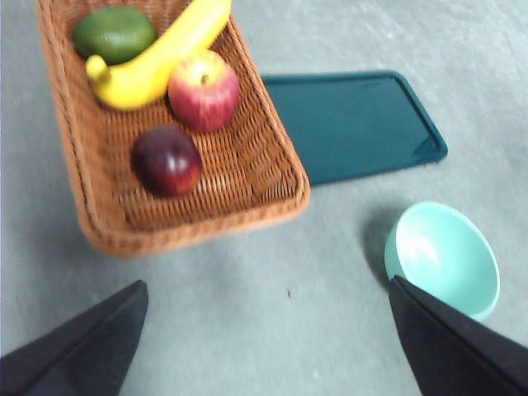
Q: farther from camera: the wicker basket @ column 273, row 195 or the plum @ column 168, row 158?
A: wicker basket
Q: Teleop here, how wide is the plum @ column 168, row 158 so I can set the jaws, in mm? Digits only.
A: 56
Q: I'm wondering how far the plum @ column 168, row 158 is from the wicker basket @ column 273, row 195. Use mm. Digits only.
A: 108
